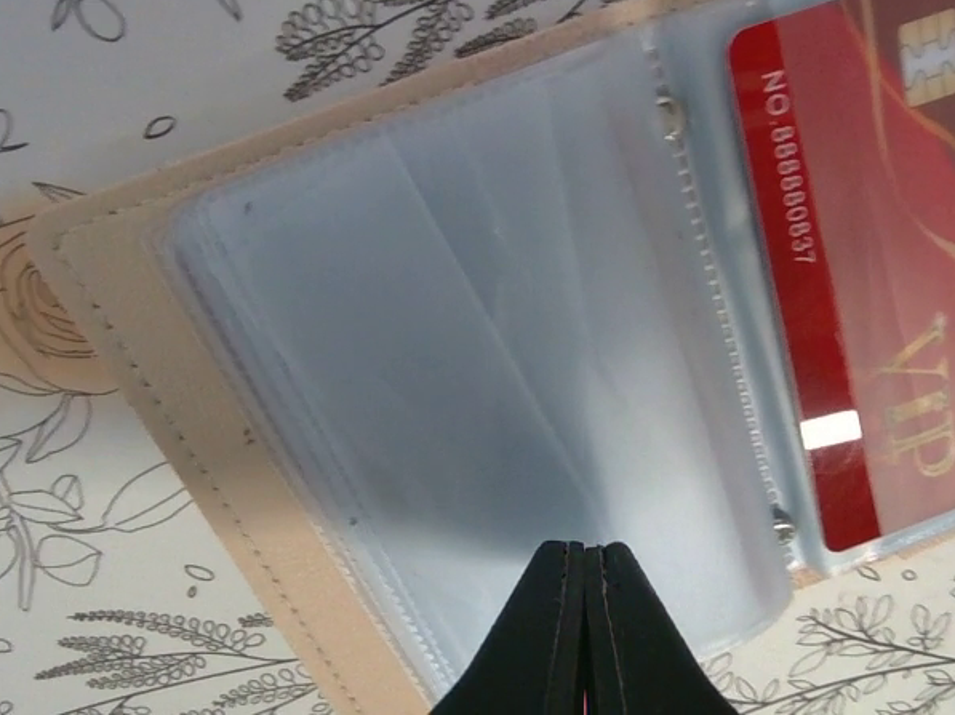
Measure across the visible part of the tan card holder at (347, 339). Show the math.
Actual size ≈ 9.5 cm
Edges: (587, 15), (790, 593)
Apparent size = √((790 - 587)² + (593 - 15)²) = 613 px
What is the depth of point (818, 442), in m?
0.109
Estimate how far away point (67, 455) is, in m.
0.101
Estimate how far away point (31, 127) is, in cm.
8.6
